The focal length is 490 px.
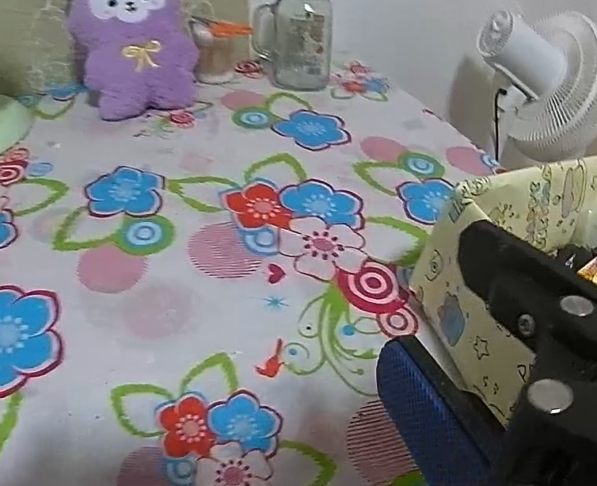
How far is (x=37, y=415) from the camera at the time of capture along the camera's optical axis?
242 mm

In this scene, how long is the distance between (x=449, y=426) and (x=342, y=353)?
22.3cm

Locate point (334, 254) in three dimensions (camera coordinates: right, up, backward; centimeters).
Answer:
(2.8, -0.9, -37.6)

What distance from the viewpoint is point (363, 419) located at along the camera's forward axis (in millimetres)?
270

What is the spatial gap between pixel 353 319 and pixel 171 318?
0.122 metres

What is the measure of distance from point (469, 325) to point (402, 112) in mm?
372

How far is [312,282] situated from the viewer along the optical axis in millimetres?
352

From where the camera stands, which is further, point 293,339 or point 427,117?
point 427,117

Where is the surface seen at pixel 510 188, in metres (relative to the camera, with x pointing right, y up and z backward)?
(0.139, 0.031, -0.294)

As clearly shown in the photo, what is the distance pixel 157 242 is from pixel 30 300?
0.355ft

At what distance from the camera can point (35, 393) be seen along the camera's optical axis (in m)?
0.252

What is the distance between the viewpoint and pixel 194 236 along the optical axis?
1.239ft

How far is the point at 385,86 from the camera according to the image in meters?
0.643

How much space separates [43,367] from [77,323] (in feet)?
0.135

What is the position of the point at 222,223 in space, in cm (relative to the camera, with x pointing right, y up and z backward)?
(-6.1, 1.6, -39.2)

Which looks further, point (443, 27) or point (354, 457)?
point (443, 27)

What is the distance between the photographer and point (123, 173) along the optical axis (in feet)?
1.428

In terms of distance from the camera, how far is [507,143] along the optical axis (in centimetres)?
88.5

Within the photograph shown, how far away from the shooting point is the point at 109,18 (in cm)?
48.0

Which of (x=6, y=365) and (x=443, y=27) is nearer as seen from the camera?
(x=6, y=365)

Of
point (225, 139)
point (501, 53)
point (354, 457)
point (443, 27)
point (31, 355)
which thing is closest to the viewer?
point (354, 457)

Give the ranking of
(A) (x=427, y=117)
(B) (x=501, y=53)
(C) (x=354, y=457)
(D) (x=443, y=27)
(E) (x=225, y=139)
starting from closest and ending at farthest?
1. (C) (x=354, y=457)
2. (E) (x=225, y=139)
3. (A) (x=427, y=117)
4. (B) (x=501, y=53)
5. (D) (x=443, y=27)

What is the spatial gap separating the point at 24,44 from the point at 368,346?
566 millimetres
